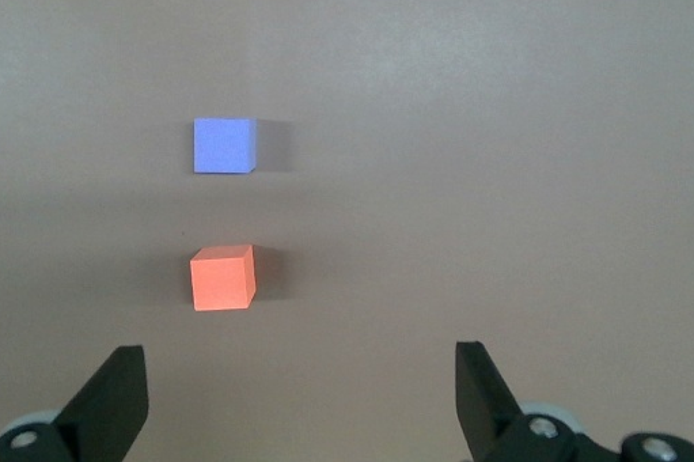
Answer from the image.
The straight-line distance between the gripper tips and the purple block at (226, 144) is 44.5 centimeters.
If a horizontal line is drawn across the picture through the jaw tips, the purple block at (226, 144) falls above it.
